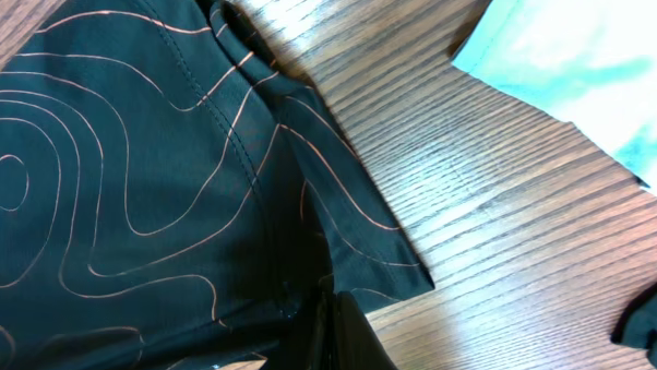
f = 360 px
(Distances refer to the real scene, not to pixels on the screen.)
Q: Checking: how far is the point at column 640, row 276 from the point at column 33, row 167?
A: 13.1 inches
Q: The point at column 33, row 167 — depth?
A: 6.9 inches
Q: What depth does the camera see the point at column 418, row 177 at?
A: 6.8 inches
Q: How far off is the point at column 123, row 349 from whoever took this picture?
A: 9.5 inches
Q: Which is closer: the point at column 640, row 276, the point at column 324, row 144?
A: the point at column 324, row 144
